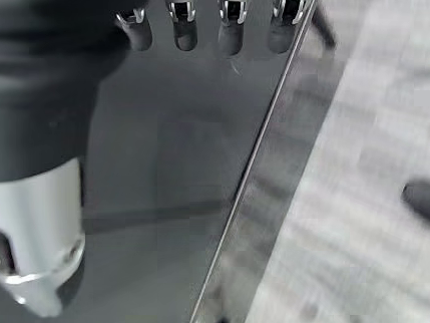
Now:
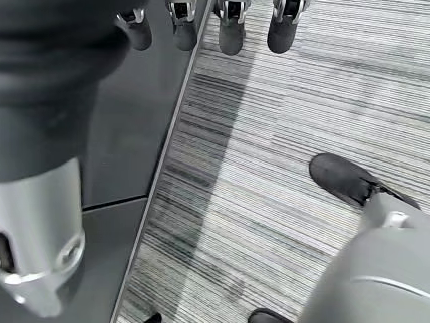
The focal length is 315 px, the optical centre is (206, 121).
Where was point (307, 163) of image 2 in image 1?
[400, 188]
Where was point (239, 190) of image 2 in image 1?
[317, 210]
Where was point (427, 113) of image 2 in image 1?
out of view
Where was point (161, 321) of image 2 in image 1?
out of view
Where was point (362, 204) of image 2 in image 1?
out of view
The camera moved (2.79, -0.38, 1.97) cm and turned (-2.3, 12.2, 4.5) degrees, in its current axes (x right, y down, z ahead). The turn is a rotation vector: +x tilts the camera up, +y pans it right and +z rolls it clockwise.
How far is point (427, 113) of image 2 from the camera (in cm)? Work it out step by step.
Same point in image 1: out of view, so can't triangulate
Depth ≈ 51.5 cm
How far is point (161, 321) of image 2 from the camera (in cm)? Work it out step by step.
Same point in image 1: out of view, so can't triangulate
Depth ≈ 66.2 cm
